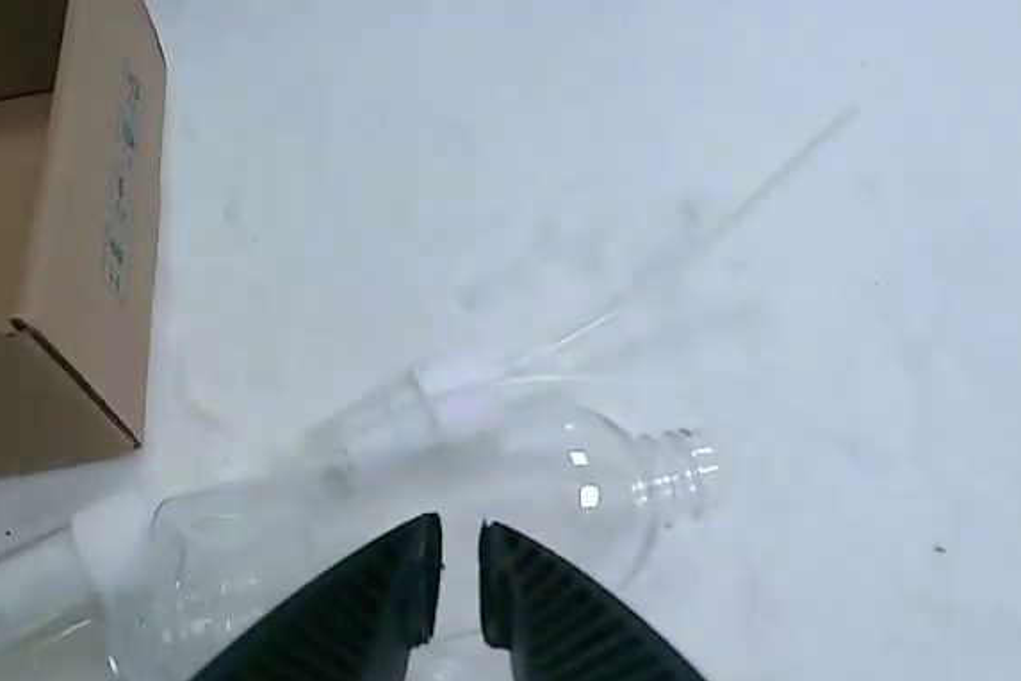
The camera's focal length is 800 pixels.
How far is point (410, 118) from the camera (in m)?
0.271
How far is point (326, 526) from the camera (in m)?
0.198
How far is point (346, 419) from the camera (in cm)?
21.3
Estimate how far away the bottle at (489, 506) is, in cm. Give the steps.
Real size ≈ 14.9 cm
Edges: (113, 623), (703, 440)
Size in the image = √((703 - 113)² + (623 - 440)²) = 618 px
Depth = focal length × real size / size in the image = 800 × 14.9 / 618 = 19.3 cm
